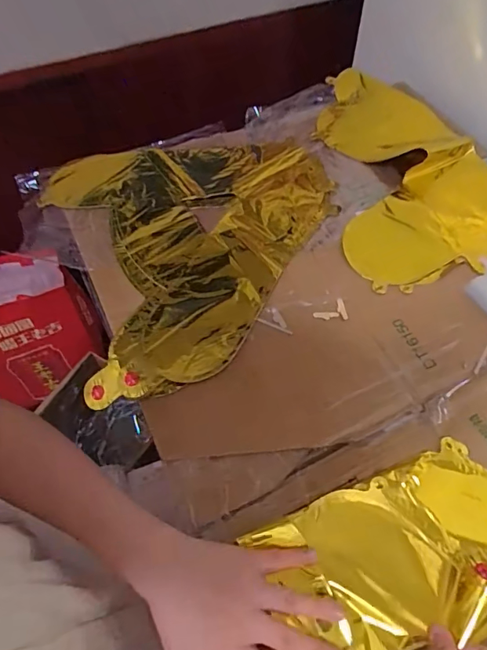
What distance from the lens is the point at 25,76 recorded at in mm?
893

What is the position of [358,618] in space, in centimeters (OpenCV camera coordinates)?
(8.9, 22.6, 35.6)

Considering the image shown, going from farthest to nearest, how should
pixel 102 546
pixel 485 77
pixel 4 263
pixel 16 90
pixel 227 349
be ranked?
pixel 4 263, pixel 16 90, pixel 485 77, pixel 227 349, pixel 102 546

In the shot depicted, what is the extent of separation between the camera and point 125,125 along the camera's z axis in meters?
1.185

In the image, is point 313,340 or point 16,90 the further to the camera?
point 16,90

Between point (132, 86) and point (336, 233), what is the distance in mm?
706

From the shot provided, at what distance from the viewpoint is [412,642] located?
13.38 inches

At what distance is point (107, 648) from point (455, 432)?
351 millimetres

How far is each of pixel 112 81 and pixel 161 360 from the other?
2.671ft

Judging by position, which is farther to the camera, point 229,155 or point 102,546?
point 229,155

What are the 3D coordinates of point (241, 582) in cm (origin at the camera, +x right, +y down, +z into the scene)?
(-0.2, 19.6, 35.1)

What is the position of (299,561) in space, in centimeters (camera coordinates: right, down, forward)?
(4.6, 19.3, 37.8)

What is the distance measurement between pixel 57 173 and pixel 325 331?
466mm

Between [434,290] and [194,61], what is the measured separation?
2.372ft

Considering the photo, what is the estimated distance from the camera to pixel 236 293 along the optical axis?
52.4 cm

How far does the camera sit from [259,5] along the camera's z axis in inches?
51.86

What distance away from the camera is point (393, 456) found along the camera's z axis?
1.392 feet

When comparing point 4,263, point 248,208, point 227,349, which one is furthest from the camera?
point 4,263

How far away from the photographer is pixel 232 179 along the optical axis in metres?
0.623

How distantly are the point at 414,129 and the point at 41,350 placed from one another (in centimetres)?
91.9

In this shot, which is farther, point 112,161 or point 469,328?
point 112,161

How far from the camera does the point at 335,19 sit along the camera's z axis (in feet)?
3.099

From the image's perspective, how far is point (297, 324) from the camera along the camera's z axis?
50.5 centimetres
